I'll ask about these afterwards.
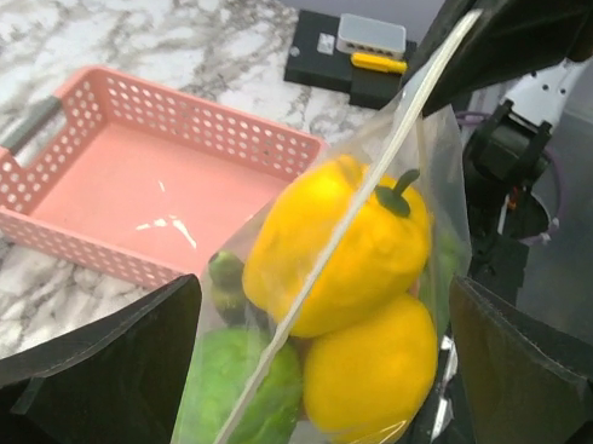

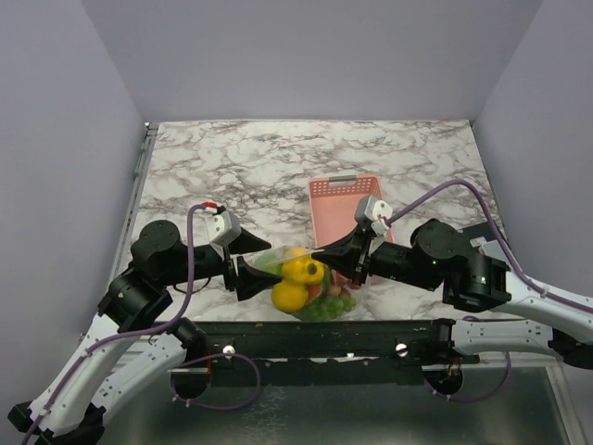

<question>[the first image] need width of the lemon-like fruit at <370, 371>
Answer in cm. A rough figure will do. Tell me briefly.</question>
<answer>The lemon-like fruit at <370, 371>: about 7cm.</answer>
